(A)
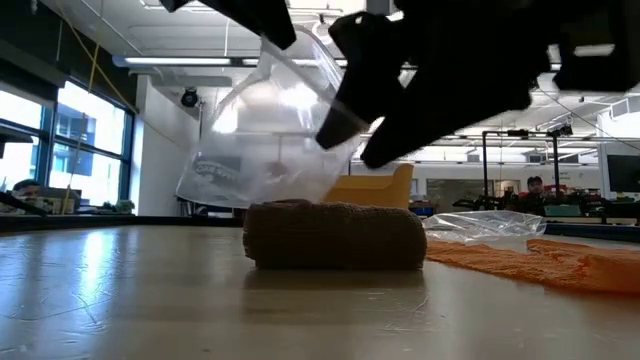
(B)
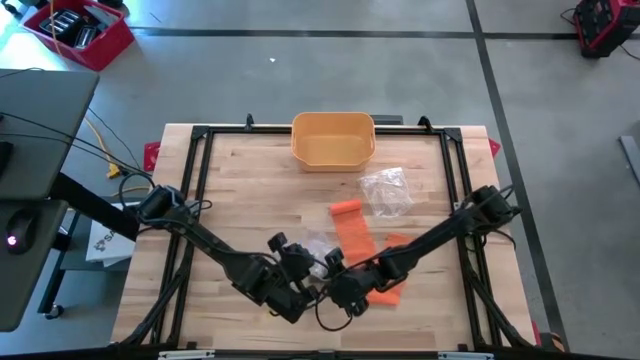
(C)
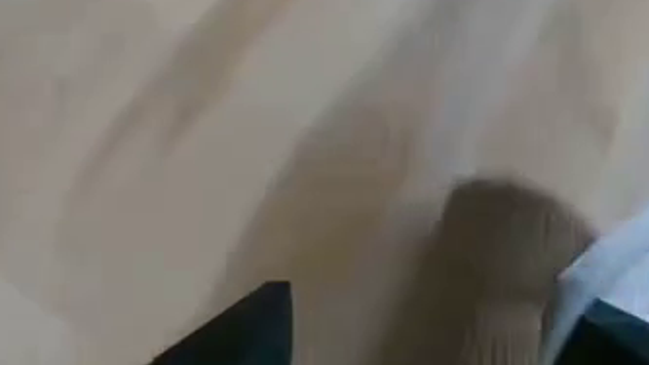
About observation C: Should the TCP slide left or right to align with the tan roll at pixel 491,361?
right

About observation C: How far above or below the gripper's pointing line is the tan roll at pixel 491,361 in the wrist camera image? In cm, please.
down by 5.2

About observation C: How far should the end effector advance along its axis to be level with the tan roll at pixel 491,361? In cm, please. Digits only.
5.8

